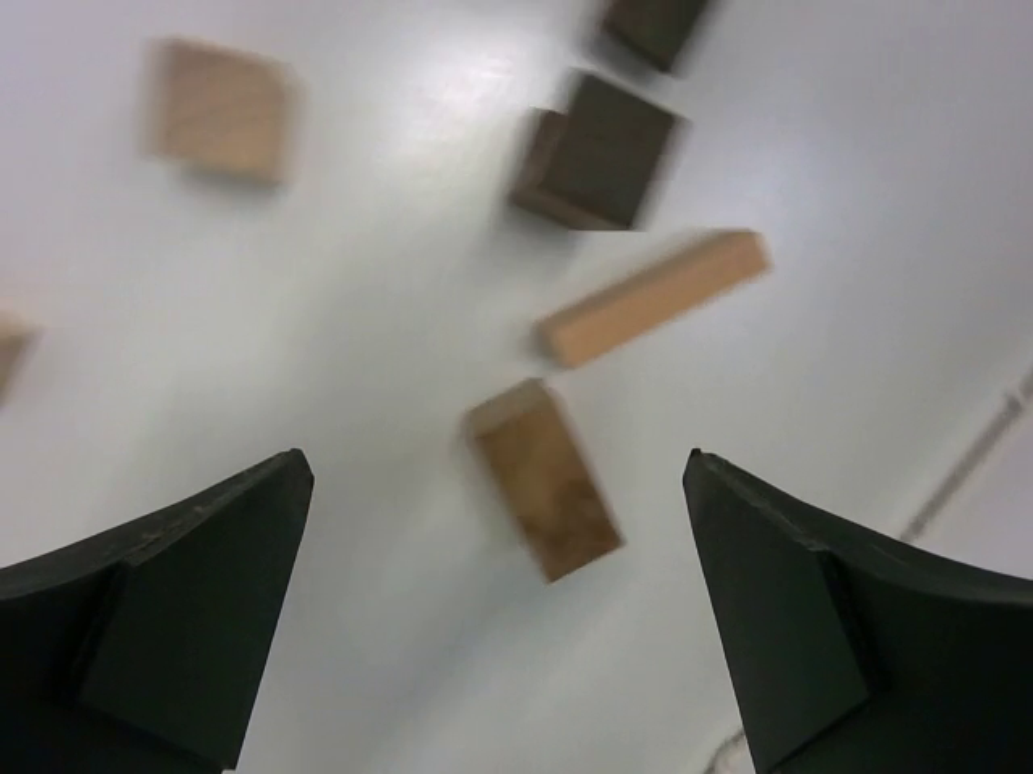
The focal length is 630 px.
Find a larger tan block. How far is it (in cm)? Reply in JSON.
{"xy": [615, 315], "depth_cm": 19.8}
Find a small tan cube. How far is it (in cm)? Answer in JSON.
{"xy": [223, 100], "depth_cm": 16.4}
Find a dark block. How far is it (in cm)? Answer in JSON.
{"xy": [593, 160], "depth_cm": 15.2}
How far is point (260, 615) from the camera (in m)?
0.12
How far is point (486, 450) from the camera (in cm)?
19.7
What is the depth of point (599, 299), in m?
0.21
